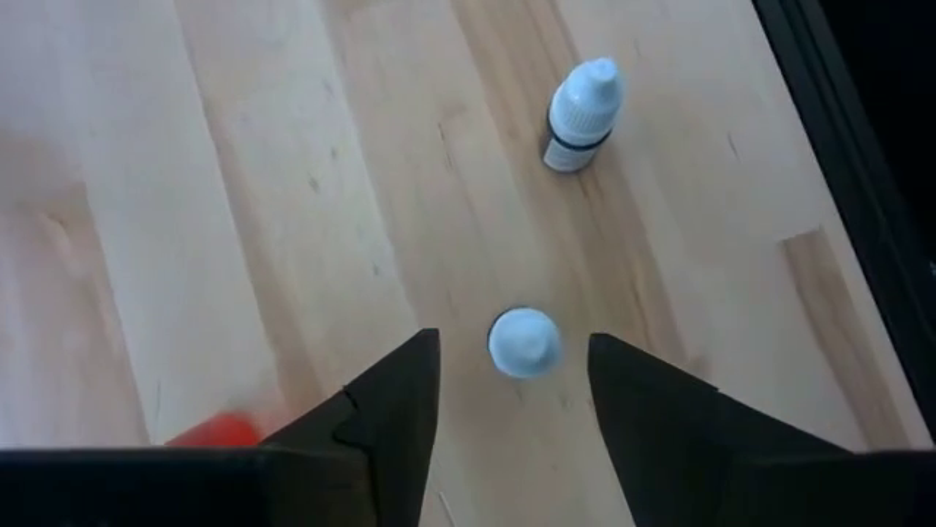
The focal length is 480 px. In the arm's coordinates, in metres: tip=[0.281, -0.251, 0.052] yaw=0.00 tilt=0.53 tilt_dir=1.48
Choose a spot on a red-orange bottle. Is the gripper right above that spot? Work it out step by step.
Red-orange bottle: pixel (220, 429)
Where the gripper would land: (498, 352)
Gap right in the picture ≈ -0.085 m
Gap up in the picture ≈ -0.023 m
Picture right, in the arm's axes = (cos(yaw), sin(yaw)) = (cos(0.00), sin(0.00)) = (1.000, 0.000)
Picture up, in the arm's axes = (-sin(yaw), cos(yaw)) = (0.000, 1.000)
Move = gap right * picture right + gap up * picture up = -0.085 * (1.000, 0.000) + (-0.023) * (0.000, 1.000) = (-0.085, -0.023) m
Goal = tip + move = (0.281, -0.251) + (-0.085, -0.023) = (0.196, -0.274) m
Distance to move = sqrt((-0.085)^2 + (-0.023)^2) = 0.088 m
Lined up (within 0.02 m)? 0.088 >= 0.02, so no
